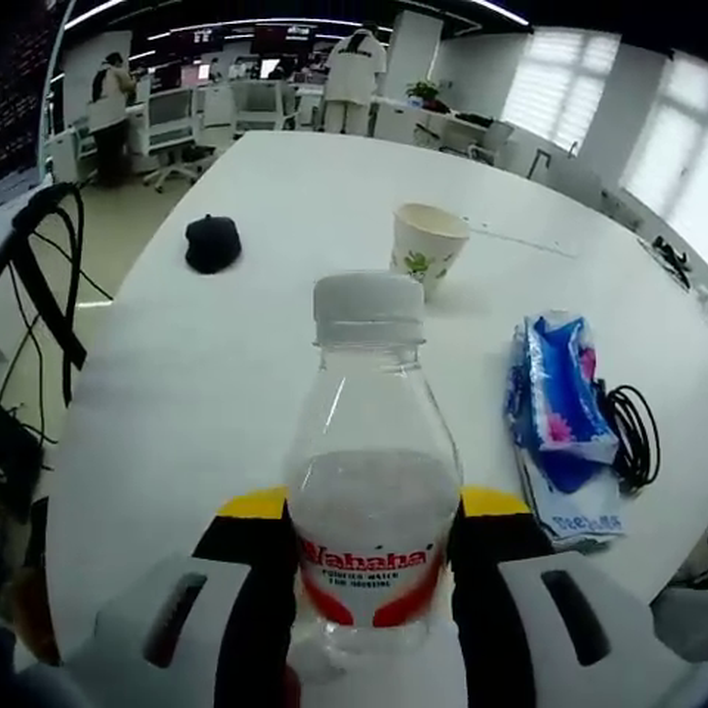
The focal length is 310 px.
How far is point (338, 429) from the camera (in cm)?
7.7
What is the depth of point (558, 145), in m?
2.572
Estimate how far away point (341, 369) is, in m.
0.081
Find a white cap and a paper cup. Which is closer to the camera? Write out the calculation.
White cap: pixel (378, 306), depth: about 7.8 cm
Paper cup: pixel (429, 242), depth: about 26.1 cm
Comparison: 7.8 < 26.1
Closer: white cap
